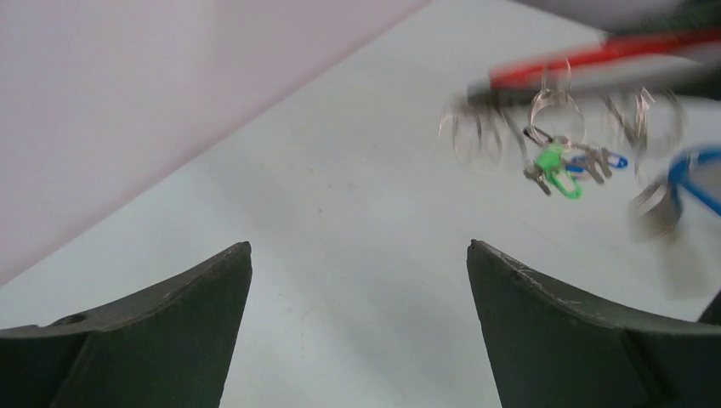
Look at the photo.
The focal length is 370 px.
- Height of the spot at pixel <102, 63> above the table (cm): 21
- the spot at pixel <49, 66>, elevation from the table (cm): 23
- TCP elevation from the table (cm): 32
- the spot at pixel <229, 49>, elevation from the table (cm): 13
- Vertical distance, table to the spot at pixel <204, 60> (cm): 14
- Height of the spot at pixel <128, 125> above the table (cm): 11
